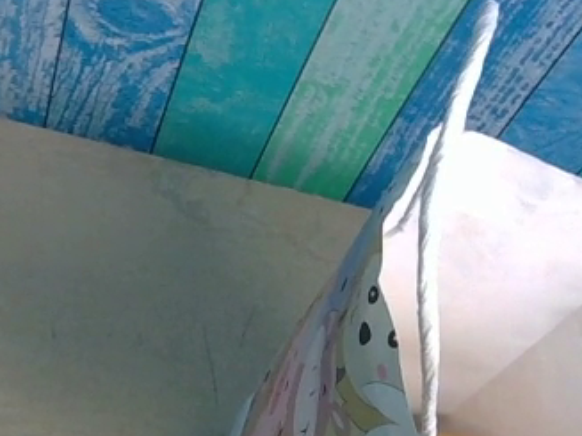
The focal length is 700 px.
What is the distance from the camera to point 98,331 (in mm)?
457

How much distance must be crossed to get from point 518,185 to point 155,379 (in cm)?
27.2

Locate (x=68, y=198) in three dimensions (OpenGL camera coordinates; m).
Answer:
(-0.172, 0.016, -0.525)

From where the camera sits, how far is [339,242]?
0.616m

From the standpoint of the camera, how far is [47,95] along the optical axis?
0.567 metres

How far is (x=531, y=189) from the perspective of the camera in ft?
0.920

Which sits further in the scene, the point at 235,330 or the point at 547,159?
the point at 547,159

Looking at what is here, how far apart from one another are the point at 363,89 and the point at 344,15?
7.1 centimetres

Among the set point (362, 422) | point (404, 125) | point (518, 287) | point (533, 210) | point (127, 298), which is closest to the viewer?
point (362, 422)

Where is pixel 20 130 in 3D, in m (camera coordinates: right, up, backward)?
(-0.222, 0.072, -0.553)

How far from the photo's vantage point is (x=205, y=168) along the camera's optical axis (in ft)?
2.082

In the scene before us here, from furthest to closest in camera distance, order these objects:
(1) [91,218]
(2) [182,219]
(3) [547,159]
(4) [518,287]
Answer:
(3) [547,159]
(2) [182,219]
(1) [91,218]
(4) [518,287]

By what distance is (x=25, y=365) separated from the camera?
0.417 meters

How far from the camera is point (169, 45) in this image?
0.550 metres

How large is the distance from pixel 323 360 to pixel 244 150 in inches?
16.44

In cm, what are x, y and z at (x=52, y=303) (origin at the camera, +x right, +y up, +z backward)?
(-16.2, -5.8, -45.6)

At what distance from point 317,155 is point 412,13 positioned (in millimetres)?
147

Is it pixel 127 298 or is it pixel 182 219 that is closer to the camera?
pixel 127 298

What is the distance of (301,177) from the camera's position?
65.6cm

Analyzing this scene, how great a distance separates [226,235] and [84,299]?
140 millimetres

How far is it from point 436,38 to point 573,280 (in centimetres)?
30.3

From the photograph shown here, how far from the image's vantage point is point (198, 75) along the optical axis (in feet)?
1.875

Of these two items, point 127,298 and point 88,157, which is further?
point 88,157
